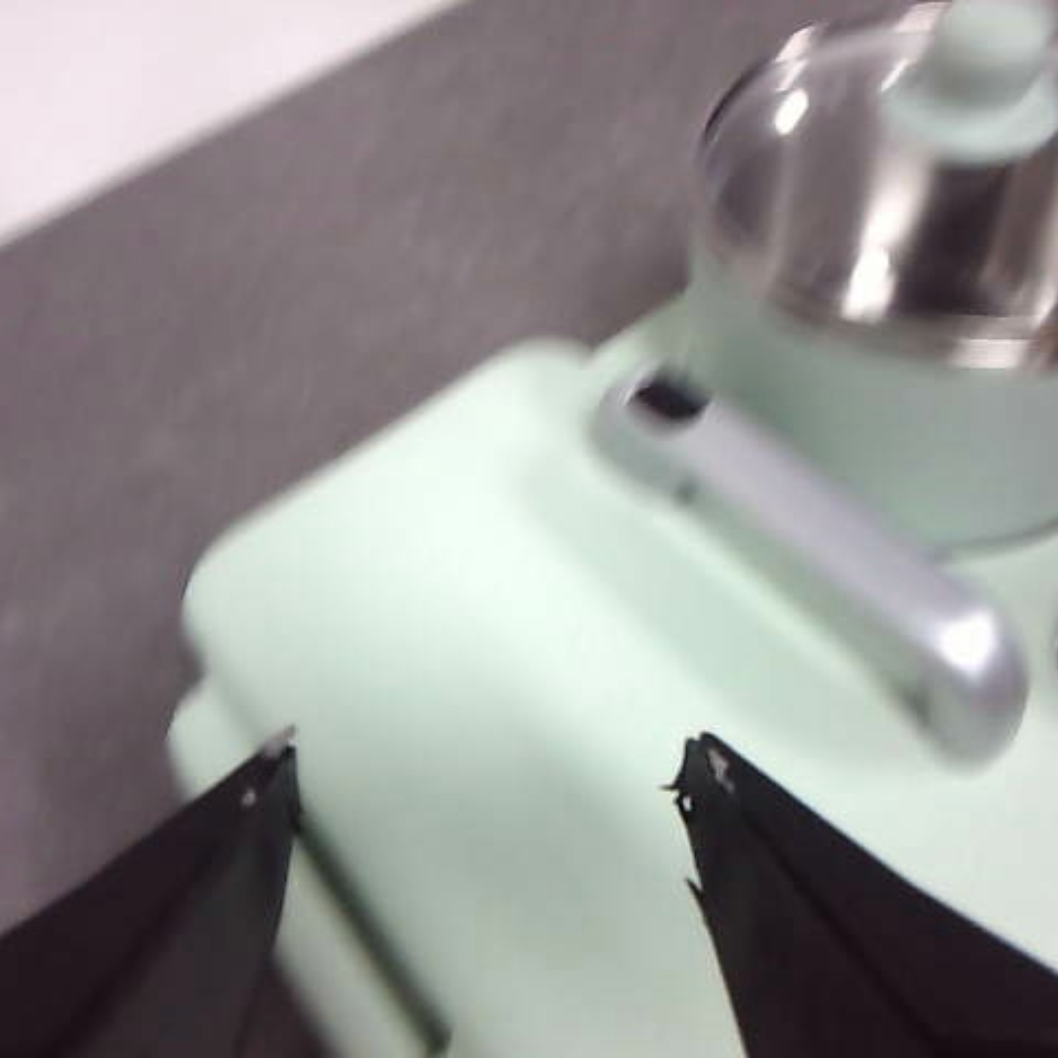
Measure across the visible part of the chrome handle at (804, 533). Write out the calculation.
True size: about 13.5 cm
Edge pixels: (628, 379), (1020, 721)
Size in pixels = sqrt((1020 - 628)^2 + (721 - 379)^2) = 520 px
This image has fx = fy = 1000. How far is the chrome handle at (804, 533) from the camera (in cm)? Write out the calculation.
Distance from the camera = focal length * true size / size in pixels = 1000 * 13.5 / 520 = 26.0 cm
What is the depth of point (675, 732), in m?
0.27
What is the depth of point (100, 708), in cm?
40.1
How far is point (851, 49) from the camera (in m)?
0.34
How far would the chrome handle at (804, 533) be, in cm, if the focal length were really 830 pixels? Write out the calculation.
Distance from the camera = focal length * true size / size in pixels = 830 * 13.5 / 520 = 21.5 cm
